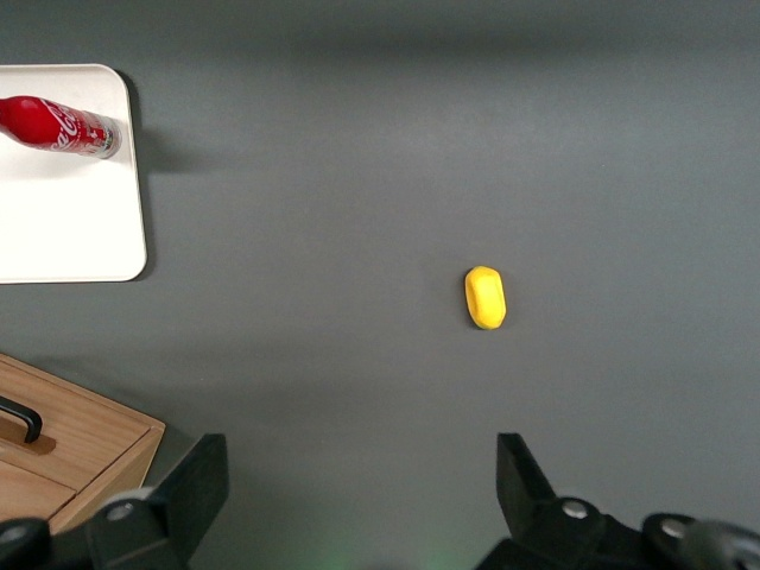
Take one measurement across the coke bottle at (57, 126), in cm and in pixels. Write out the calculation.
Real size: about 5.0 cm
Opposite edges: (53, 149), (63, 104)
Size in pixels = sqrt((63 - 53)^2 + (149 - 104)^2) = 46 px
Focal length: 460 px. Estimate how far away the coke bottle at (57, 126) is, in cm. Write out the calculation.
Depth = focal length * real size / size in pixels = 460 * 5.0 / 46 = 50.0 cm
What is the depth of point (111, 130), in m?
0.556
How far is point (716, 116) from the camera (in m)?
0.572
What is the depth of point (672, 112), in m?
0.570
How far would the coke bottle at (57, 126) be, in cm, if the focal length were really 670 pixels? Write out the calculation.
Depth = focal length * real size / size in pixels = 670 * 5.0 / 46 = 72.8 cm
